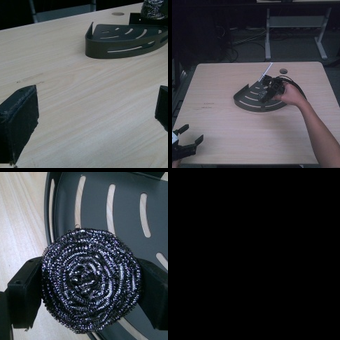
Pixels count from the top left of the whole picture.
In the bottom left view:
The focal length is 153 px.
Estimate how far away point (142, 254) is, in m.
0.18
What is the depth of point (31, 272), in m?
0.07
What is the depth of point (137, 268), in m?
0.07
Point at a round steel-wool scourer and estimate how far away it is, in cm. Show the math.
Position in the image: (91, 280)
Endpoints: (60, 237), (116, 321)
Size in the image = sqrt((116 - 60)^2 + (321 - 237)^2) = 101 px
Real size ≈ 4.8 cm
Depth = focal length * real size / size in the image = 153 * 4.8 / 101 = 7.3 cm
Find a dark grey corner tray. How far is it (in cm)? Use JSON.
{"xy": [148, 217], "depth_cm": 18.3}
